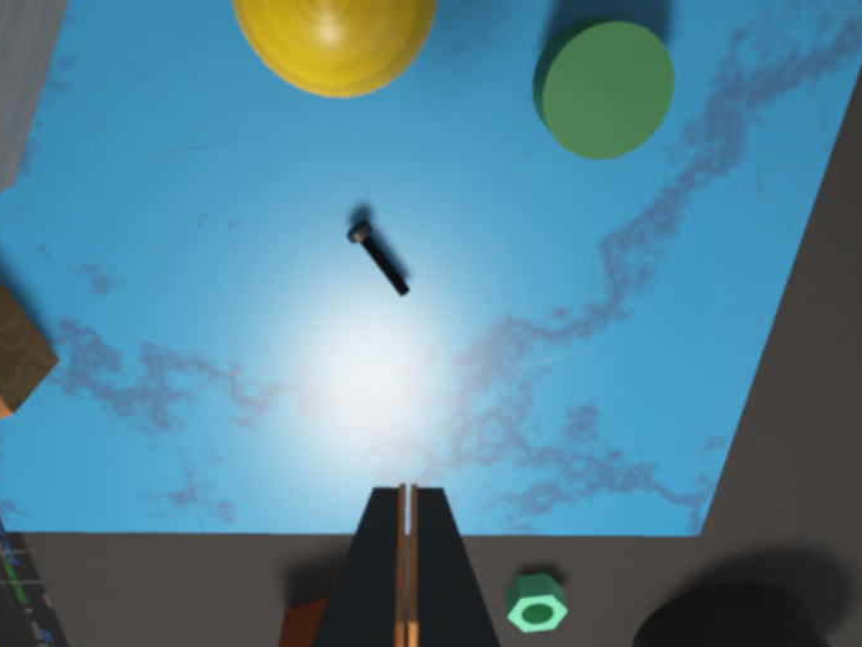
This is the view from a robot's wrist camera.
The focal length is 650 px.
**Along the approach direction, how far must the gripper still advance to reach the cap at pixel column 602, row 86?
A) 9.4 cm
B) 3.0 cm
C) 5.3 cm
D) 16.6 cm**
A)

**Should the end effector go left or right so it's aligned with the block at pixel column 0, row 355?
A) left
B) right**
A)

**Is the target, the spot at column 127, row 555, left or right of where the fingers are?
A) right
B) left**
B)

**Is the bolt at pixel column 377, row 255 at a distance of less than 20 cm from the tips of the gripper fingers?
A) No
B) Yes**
B)

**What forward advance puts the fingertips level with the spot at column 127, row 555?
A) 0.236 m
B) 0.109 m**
B)

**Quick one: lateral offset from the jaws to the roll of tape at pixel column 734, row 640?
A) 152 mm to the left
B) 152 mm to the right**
B)

